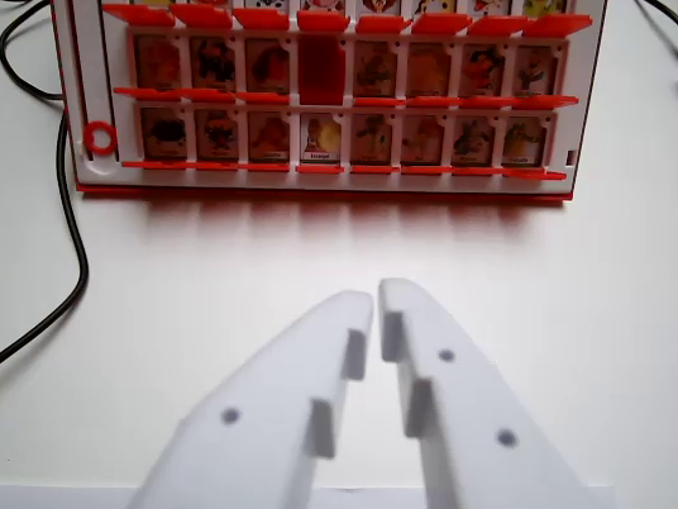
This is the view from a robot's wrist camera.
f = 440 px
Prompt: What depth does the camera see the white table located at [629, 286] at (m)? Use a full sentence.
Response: The estimated depth of the white table located at [629, 286] from the camera is 0.263 m.

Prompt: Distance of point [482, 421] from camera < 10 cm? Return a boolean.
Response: true

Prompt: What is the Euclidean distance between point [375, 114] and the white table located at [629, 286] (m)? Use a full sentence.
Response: The estimated distance from the white table located at [629, 286] to point [375, 114] is 0.182 m.

